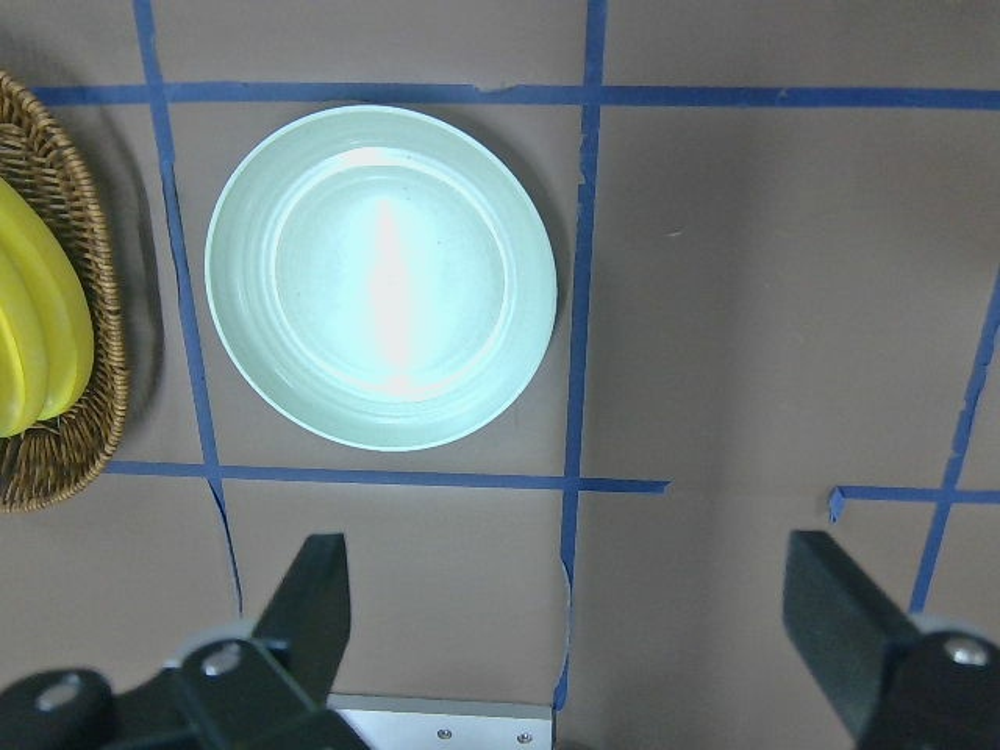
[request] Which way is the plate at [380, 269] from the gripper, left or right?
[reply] left
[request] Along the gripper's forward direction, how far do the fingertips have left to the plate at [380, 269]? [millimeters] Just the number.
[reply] 275
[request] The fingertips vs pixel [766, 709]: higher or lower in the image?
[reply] higher
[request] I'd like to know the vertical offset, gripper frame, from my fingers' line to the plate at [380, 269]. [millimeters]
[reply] up by 43
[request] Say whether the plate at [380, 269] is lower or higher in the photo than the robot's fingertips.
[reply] higher
